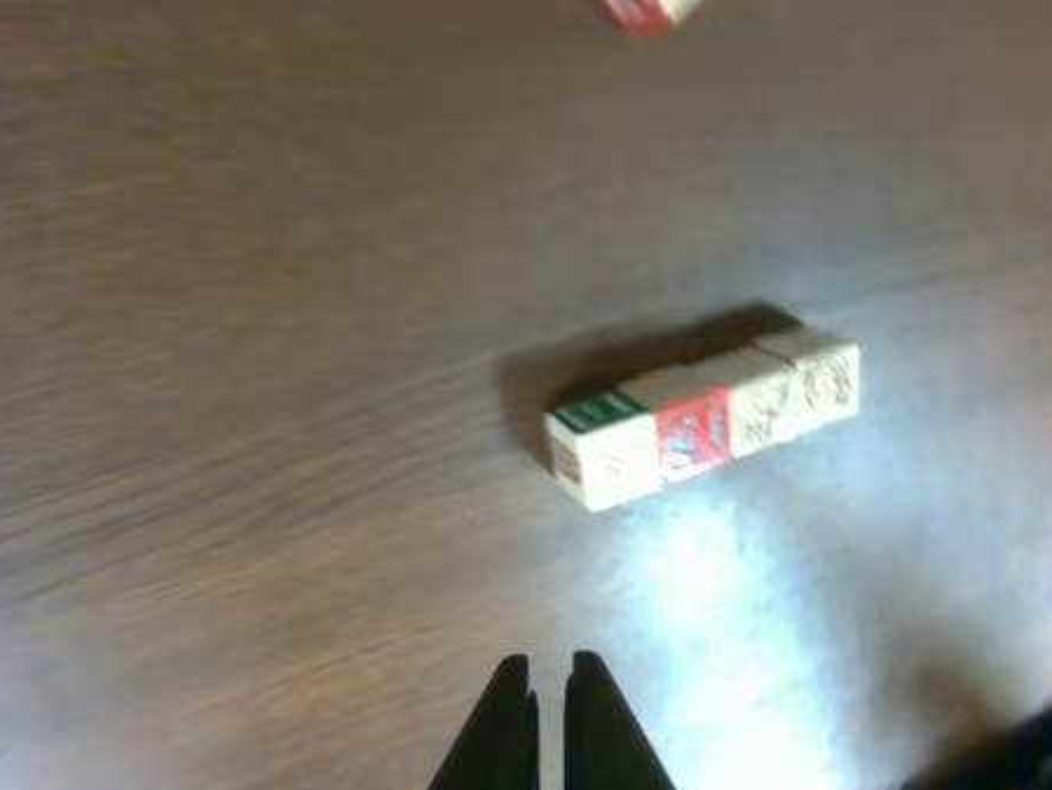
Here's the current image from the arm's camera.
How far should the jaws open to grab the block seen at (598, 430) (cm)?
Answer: around 3.9 centimetres
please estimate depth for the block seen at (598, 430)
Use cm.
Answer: around 26.3 centimetres
